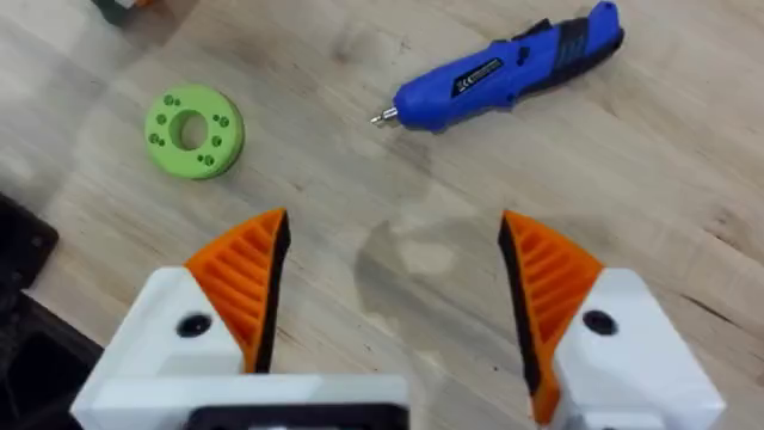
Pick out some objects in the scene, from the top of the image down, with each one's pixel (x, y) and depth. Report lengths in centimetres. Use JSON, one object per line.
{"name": "blue electric screwdriver", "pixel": [547, 55], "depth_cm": 36.8}
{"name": "black plastic part", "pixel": [564, 72], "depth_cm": 37.5}
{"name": "green plastic ring", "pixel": [166, 117], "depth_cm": 41.2}
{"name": "black plastic part", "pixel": [26, 243], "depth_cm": 42.5}

